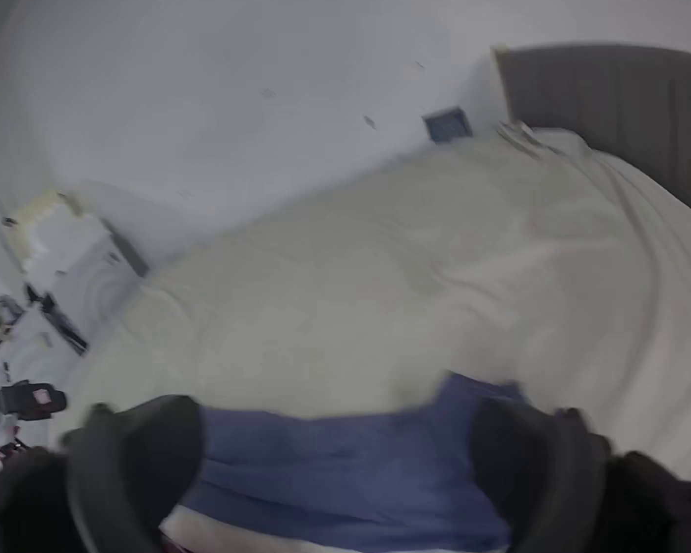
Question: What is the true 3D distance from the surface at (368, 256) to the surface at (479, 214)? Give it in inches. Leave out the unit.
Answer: 9.8

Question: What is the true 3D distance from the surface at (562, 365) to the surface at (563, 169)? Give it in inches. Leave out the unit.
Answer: 19.0

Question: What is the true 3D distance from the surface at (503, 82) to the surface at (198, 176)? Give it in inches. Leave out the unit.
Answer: 56.2

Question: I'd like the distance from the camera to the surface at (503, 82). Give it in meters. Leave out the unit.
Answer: 0.803

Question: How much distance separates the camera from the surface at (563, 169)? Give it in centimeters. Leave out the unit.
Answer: 48.2

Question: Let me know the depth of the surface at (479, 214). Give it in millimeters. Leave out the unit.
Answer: 524

